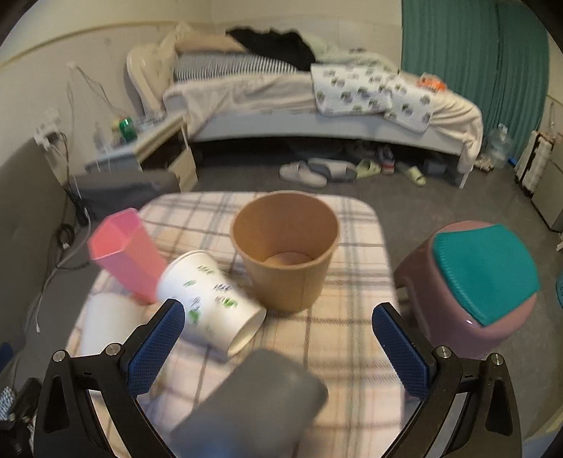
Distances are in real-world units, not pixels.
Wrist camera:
how far the spot at [163, 159] from the spot at [136, 351]
1.170 m
how far the spot at [227, 365] from the spot at [181, 390]
0.054 m
how far the spot at [360, 65] from the spot at [246, 243]
1.497 m
The spot at [246, 243] and the spot at [163, 159]: which one is nearer to the camera?
the spot at [246, 243]
Is the spot at [227, 365] more remote from the camera than the spot at [136, 351]?
yes
From the camera, how far is the spot at [219, 230]?
0.304 m
How far back is the spot at [360, 65] relative to the spot at [181, 390], as seen by the camera?
0.950 m
